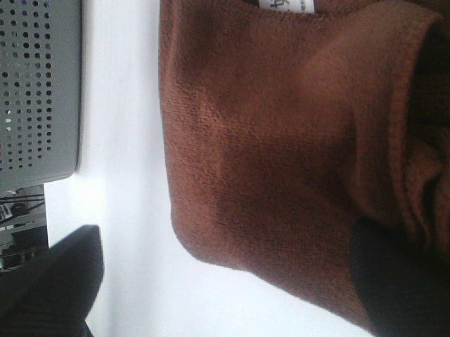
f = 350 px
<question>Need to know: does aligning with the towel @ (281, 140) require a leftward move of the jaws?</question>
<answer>no</answer>
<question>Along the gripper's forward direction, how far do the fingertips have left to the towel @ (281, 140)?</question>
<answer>About 2.7 centimetres.</answer>
